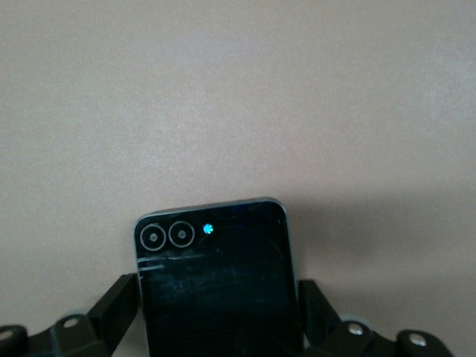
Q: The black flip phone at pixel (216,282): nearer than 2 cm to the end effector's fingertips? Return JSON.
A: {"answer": false}
